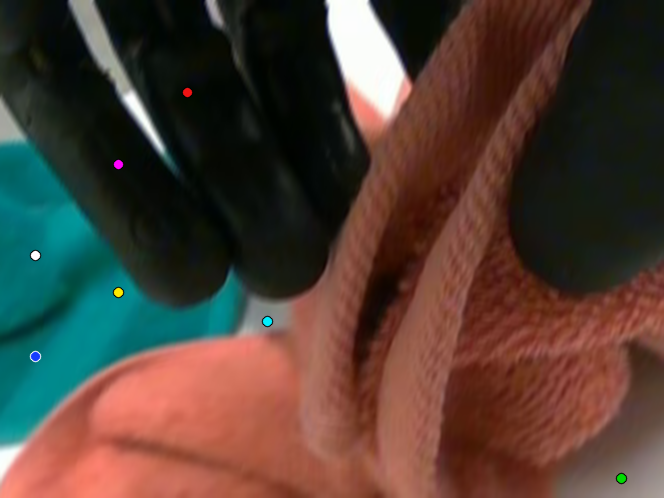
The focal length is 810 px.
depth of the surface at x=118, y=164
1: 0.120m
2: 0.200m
1
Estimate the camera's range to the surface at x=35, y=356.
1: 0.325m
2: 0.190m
1
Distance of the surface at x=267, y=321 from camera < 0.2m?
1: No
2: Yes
1
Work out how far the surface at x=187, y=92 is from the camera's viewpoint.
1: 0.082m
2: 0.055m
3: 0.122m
3
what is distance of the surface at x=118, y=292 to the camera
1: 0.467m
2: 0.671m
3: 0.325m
3
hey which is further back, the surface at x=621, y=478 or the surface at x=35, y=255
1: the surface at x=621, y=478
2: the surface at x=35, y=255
2
